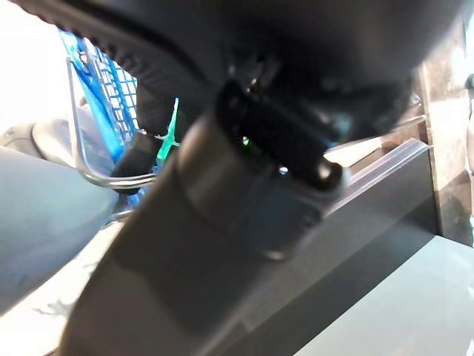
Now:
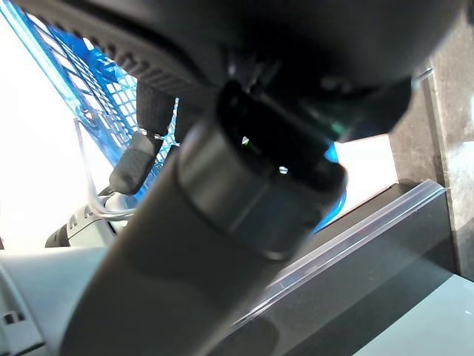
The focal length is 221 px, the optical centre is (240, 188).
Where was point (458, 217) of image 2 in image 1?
[440, 177]
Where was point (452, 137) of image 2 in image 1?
[435, 92]
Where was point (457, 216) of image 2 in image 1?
[439, 175]
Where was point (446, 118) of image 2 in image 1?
[430, 71]
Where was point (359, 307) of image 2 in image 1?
[342, 268]
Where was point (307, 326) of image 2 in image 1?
[289, 288]
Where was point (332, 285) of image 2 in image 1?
[315, 245]
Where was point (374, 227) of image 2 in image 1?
[357, 187]
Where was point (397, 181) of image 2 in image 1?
[380, 145]
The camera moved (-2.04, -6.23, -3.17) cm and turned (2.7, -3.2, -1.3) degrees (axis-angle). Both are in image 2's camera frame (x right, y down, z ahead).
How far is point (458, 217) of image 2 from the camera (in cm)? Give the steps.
In image 1: (440, 177)
Lens distortion: small
Without the rotation = (440, 177) rotated by (-2.7, 3.2, 1.3) degrees = (464, 192)
Disparity in y = 192 - 217 = -25 px
Pixels from centre = 192 - 188 = 4 px
Depth = (focal length × move down - pixels from centre × move ahead) / disparity = (221 × (-6.23) - 4 × (-3.17)) / (-25) = (-1376.83 - (-12.68)) / (-25) = -1364.15 / (-25) = 54.6 cm
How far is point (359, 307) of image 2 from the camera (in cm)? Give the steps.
In image 1: (342, 268)
Lens distortion: small
Without the rotation = (342, 268) rotated by (-2.7, 3.2, 1.3) degrees = (357, 285)
Disparity in y = 285 - 307 = -22 px
Pixels from centre = 285 - 188 = 97 px
Depth = (focal length × move down - pixels from centre × move ahead) / disparity = (221 × (-6.23) - 97 × (-3.17)) / (-22) = (-1376.83 - (-307.49)) / (-22) = -1069.34 / (-22) = 48.6 cm
